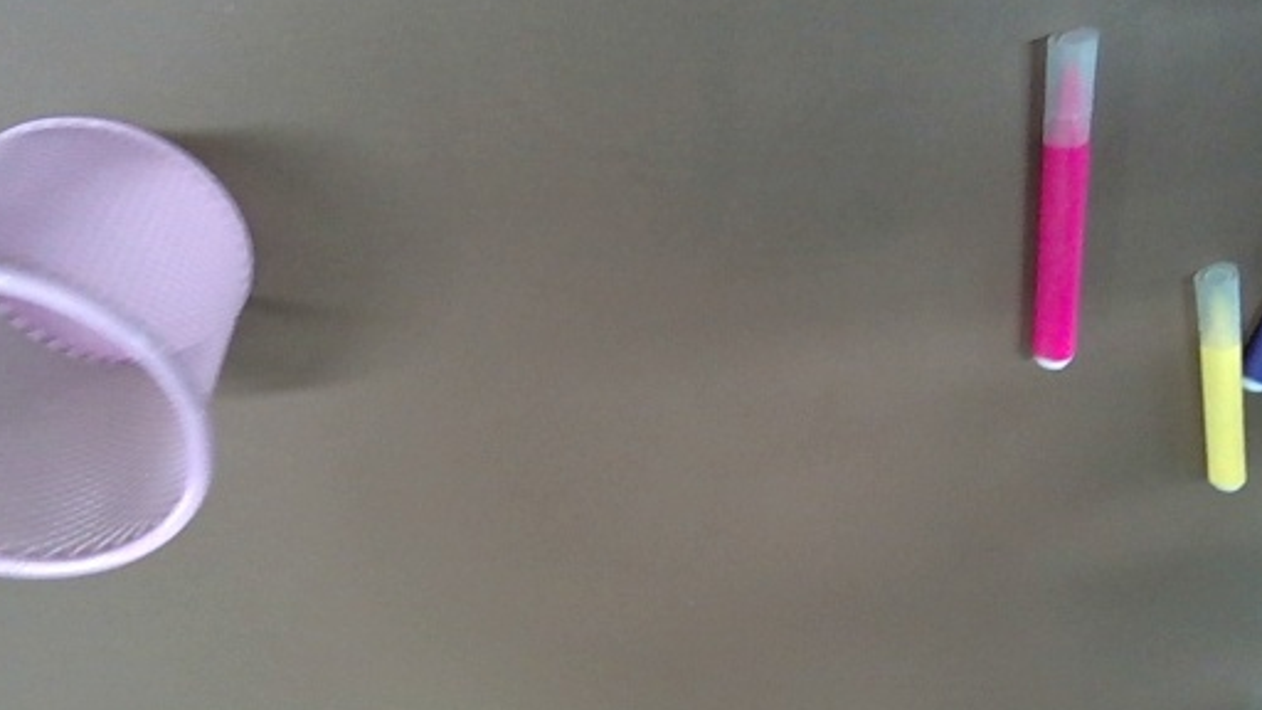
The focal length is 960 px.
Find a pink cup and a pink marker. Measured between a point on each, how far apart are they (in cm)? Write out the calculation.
Pink cup: at (38, 338), depth ≈ 29.9 cm
Pink marker: at (1073, 50), depth ≈ 30.6 cm
Gap in the image plane ≈ 34.3 cm
Depth gap = 30.6 - 29.9 = 0.7 cm
Total distance = √(gap in the image plane² + depth gap²) = √(34.3² + 0.7²) = 34.3 cm
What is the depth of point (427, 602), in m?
0.414
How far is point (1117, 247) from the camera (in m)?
0.363
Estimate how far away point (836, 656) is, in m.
0.490
